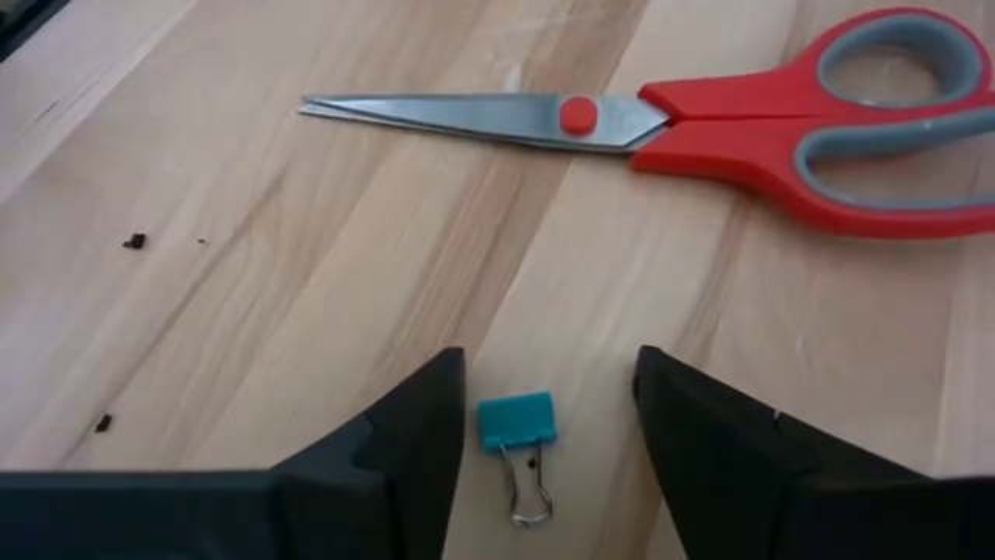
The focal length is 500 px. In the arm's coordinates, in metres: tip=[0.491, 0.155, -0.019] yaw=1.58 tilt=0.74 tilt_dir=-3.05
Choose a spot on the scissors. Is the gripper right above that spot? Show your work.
Scissors: at (747, 125)
Going straight down, the gripper lands at: (547, 368)
Gap right in the picture ~ 0.047 m
Gap up in the picture ~ 0.054 m
Picture right, in the arm's axes = (cos(yaw), sin(yaw)) = (cos(1.58), sin(1.58)) = (-0.009, 1.000)
Picture up, in the arm's axes = (-sin(yaw), cos(yaw)) = (-1.000, -0.009)
Move = gap right * picture right + gap up * picture up = 0.047 * (-0.009, 1.000) + 0.054 * (-1.000, -0.009) = (-0.054, 0.047) m
New position = tip + move = (0.491, 0.155) + (-0.054, 0.047) = (0.437, 0.202) m
Distance to move = sqrt((-0.054)**2 + 0.047**2) = 0.072 m
Lined up (within 0.02 m)? 0.072 >= 0.02, so no
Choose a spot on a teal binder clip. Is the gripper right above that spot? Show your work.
Teal binder clip: at (516, 423)
Going straight down, the gripper lands at: (547, 368)
Gap right in the picture ~ -0.007 m
Gap up in the picture ~ -0.013 m
Picture right, in the arm's axes = (cos(yaw), sin(yaw)) = (cos(1.58), sin(1.58)) = (-0.009, 1.000)
Picture up, in the arm's axes = (-sin(yaw), cos(yaw)) = (-1.000, -0.009)
Move = gap right * picture right + gap up * picture up = -0.007 * (-0.009, 1.000) + (-0.013) * (-1.000, -0.009) = (0.013, -0.007) m
New position = tip + move = (0.491, 0.155) + (0.013, -0.007) = (0.504, 0.148) m
Distance to move = sqrt(0.013**2 + (-0.007)**2) = 0.015 m
Lined up (within 0.02 m)? 0.015 < 0.02, so yes
